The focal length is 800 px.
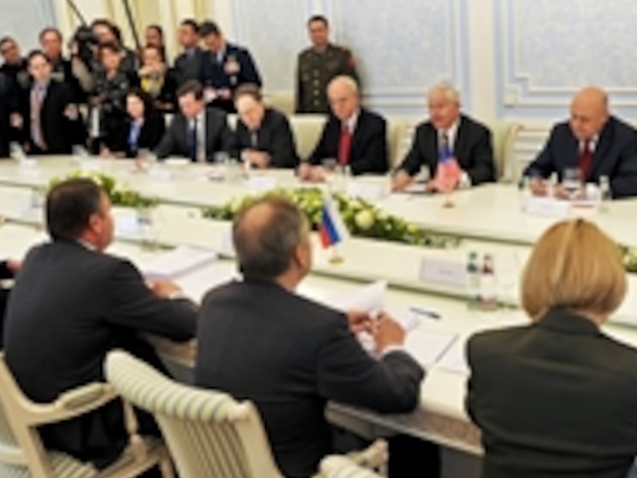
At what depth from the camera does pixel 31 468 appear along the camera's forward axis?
2.12 metres

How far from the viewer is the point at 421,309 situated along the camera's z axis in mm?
2232

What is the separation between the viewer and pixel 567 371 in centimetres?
123

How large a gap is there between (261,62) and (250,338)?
5.53m

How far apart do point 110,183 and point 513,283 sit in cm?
232

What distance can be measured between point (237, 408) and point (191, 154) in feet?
12.6

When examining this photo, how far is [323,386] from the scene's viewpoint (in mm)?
1602

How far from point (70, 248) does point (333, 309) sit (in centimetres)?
86

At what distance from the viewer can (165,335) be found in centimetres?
216

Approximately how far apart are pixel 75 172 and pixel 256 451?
3052mm

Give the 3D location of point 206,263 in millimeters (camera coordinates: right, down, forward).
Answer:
(-392, 87, 2810)

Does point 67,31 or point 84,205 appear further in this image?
point 67,31

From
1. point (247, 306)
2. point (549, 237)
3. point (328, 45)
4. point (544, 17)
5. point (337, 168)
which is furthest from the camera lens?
point (328, 45)

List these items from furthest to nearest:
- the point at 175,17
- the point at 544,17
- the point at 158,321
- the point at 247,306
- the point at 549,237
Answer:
the point at 175,17, the point at 544,17, the point at 158,321, the point at 247,306, the point at 549,237

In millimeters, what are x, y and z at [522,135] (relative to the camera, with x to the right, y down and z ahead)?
(1365, -693, 5329)

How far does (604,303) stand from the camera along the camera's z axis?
131 cm

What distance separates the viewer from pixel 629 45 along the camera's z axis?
4733mm

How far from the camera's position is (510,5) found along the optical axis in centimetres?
514

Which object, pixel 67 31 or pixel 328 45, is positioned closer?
pixel 328 45

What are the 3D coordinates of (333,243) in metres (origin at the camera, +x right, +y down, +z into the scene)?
(0.05, 0.02, 2.55)

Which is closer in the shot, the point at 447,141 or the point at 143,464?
the point at 143,464

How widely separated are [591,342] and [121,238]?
7.97 feet

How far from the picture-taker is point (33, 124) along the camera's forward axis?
20.8 ft
